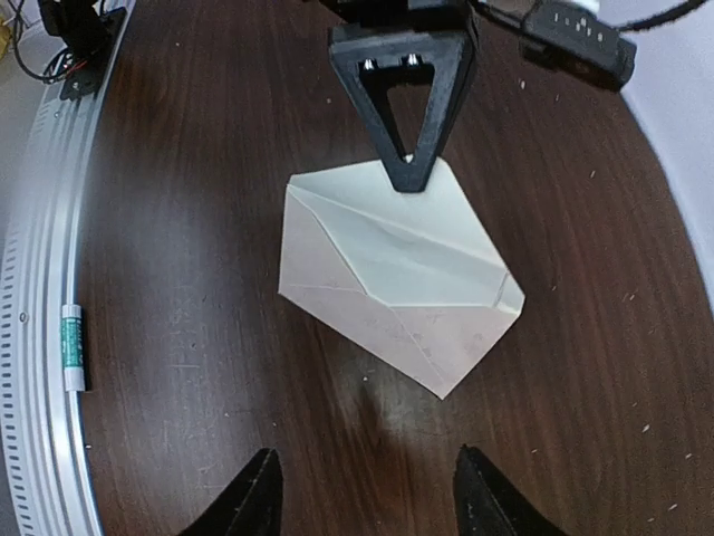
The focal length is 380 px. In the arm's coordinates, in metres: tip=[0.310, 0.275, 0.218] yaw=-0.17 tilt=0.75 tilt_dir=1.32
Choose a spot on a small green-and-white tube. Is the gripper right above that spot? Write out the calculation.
Small green-and-white tube: pixel (73, 363)
Where the gripper would land: (350, 418)
Error right in the image ≈ -0.255 m
Error up in the image ≈ 0.028 m
Image right, in the arm's axes = (cos(yaw), sin(yaw)) = (cos(-0.17), sin(-0.17)) = (0.986, -0.169)
Image up, in the arm's axes = (-sin(yaw), cos(yaw)) = (0.169, 0.986)
Move = error right × image right + error up × image up = -0.255 × (0.986, -0.169) + 0.028 × (0.169, 0.986) = (-0.247, 0.071) m
New position = tip + move = (0.310, 0.275) + (-0.247, 0.071) = (0.063, 0.346) m
Distance to move = √((-0.247)² + 0.071²) = 0.257 m
Lined up (within 0.02 m)? 0.257 ≥ 0.02, so no
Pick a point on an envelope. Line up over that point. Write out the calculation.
Envelope: pixel (403, 273)
Where the gripper would land: (350, 418)
Error right in the image ≈ 0.026 m
Error up in the image ≈ 0.082 m
Image right, in the arm's axes = (cos(yaw), sin(yaw)) = (cos(-0.17), sin(-0.17)) = (0.986, -0.169)
Image up, in the arm's axes = (-sin(yaw), cos(yaw)) = (0.169, 0.986)
Move = error right × image right + error up × image up = 0.026 × (0.986, -0.169) + 0.082 × (0.169, 0.986) = (0.039, 0.076) m
New position = tip + move = (0.310, 0.275) + (0.039, 0.076) = (0.349, 0.351) m
Distance to move = √(0.039² + 0.076²) = 0.085 m
Lined up before moving (within 0.02 m)? 0.085 ≥ 0.02, so no
